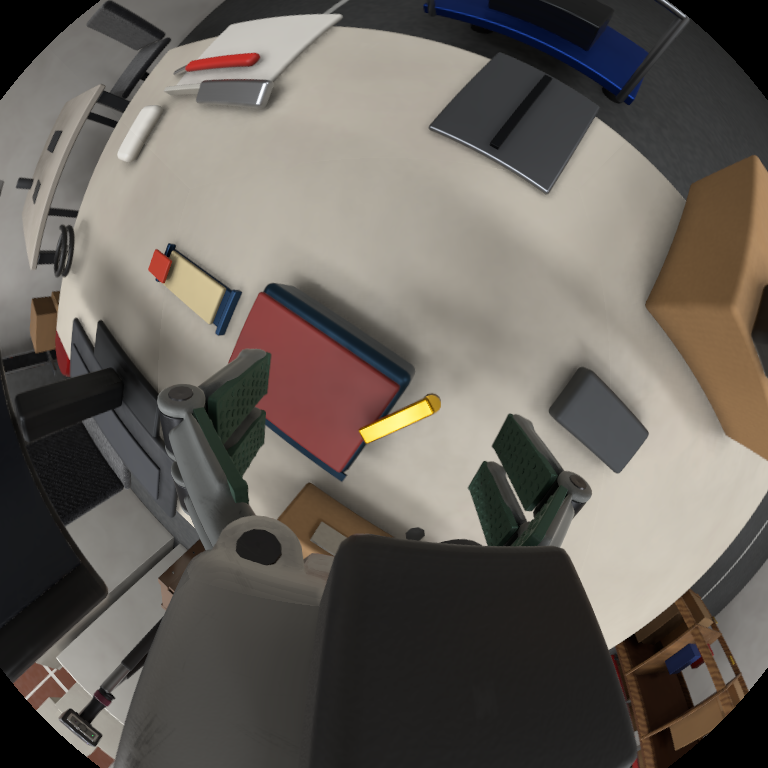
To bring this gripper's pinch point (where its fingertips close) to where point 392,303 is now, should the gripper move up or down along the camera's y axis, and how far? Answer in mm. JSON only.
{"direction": "up", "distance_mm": 99}

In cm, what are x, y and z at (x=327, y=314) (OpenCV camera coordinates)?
(-5.0, -6.2, 24.7)

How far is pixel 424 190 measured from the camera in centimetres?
23.4

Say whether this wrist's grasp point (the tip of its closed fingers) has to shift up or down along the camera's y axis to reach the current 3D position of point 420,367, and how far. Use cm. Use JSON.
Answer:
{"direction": "up", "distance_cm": 3.8}

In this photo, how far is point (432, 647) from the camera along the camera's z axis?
0.016 meters

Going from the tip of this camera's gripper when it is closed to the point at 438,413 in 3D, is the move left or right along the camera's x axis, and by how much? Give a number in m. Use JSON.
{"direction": "right", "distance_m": 0.055}

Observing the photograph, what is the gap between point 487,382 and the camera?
0.870ft

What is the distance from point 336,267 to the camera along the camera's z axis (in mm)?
269

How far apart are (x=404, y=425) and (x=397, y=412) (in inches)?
0.44

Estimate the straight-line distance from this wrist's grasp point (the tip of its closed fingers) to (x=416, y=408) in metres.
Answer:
0.075

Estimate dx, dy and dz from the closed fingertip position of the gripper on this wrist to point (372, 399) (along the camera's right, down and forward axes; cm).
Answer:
(-0.8, -1.0, 9.4)

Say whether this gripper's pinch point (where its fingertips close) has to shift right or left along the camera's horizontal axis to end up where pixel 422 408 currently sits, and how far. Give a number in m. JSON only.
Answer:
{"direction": "right", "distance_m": 0.029}

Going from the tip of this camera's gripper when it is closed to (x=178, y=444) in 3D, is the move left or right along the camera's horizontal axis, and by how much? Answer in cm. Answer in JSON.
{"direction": "left", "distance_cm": 5.5}

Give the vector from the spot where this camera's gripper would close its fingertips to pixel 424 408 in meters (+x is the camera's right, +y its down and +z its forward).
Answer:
(0.030, -0.005, 0.069)

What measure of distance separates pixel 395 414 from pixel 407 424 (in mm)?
12

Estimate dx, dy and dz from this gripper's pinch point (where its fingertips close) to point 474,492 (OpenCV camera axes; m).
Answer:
(0.049, 0.036, 0.006)

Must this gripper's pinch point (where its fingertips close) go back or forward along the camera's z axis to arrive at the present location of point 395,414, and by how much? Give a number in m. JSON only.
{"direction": "forward", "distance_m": 0.075}

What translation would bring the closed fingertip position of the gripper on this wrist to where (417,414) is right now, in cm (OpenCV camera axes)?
(2.5, 0.0, 7.2)

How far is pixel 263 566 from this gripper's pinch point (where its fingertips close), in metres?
0.098

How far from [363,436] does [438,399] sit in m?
0.064
